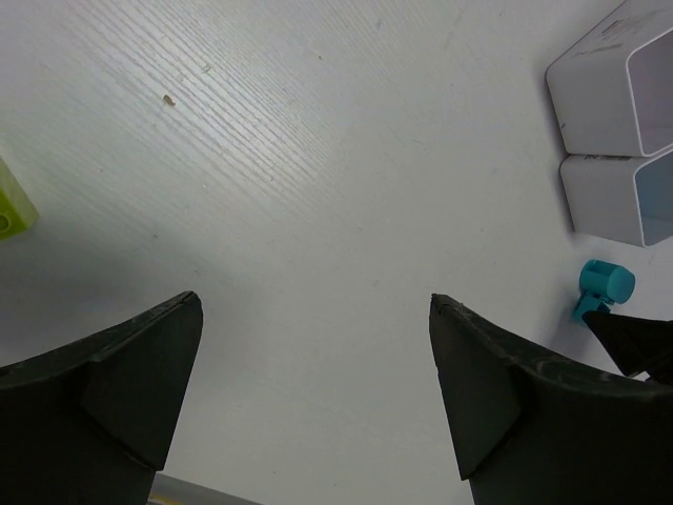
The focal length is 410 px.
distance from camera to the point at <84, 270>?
0.235 m or so.
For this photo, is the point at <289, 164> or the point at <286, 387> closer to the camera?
The point at <289, 164>.
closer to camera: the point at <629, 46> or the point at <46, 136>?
The point at <46, 136> is the nearer one.
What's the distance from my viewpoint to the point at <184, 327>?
Its depth is about 0.133 m.
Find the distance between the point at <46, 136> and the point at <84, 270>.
About 0.075 m.
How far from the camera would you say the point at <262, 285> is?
It's roughly 0.290 m from the lens.
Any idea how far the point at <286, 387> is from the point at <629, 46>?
Around 0.371 m, point to point.
